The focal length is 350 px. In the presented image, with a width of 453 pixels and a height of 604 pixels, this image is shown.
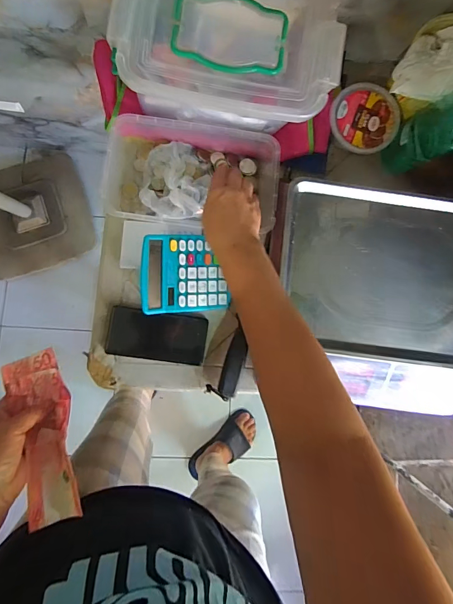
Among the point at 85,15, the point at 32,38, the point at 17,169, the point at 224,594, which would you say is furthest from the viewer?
the point at 17,169

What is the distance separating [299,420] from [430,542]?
5.194ft

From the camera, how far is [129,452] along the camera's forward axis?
0.671 metres

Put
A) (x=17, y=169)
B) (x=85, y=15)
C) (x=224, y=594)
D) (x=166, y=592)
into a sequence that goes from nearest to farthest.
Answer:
(x=166, y=592)
(x=224, y=594)
(x=85, y=15)
(x=17, y=169)

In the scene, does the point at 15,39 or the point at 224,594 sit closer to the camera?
the point at 224,594

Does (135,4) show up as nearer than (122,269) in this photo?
Yes

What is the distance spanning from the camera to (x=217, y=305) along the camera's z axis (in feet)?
1.901

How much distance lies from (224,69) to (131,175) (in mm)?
226

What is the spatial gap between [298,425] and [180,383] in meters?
0.266

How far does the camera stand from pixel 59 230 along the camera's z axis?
1111 mm

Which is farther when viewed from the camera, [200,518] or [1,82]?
[1,82]

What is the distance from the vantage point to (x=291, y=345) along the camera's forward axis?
0.366 m

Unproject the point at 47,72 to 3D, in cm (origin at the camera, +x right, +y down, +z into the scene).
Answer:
(-39.8, -51.0, 64.8)

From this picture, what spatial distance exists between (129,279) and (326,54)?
1.418 ft

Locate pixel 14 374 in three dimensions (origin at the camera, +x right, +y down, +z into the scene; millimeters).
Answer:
(-262, 78, 445)

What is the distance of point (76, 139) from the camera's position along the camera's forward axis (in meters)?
1.033

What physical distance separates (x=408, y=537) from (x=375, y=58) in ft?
2.381

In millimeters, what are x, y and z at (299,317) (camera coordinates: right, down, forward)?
(70, 6, 373)

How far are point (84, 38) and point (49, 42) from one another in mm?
70

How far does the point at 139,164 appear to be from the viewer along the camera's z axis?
20.82 inches

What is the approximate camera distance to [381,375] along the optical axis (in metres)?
0.576

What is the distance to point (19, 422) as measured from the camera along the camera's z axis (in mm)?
418

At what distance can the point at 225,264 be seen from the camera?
0.418 m
